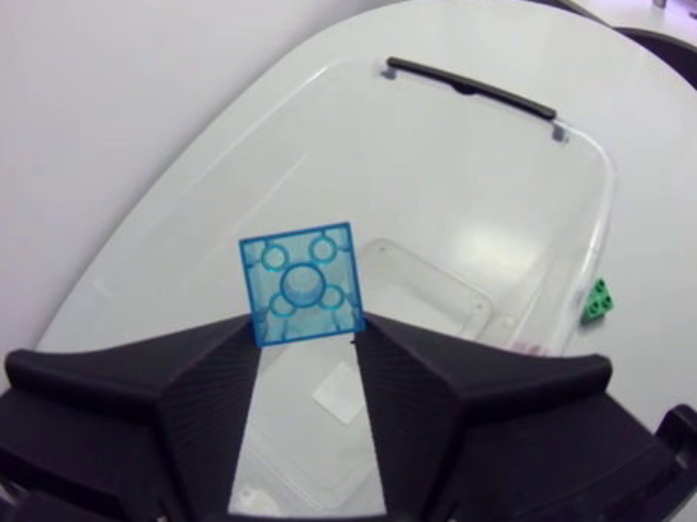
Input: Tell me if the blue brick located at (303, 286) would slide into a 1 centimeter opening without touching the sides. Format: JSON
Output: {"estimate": false}
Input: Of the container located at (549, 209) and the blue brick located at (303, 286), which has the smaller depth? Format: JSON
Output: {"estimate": "blue brick"}
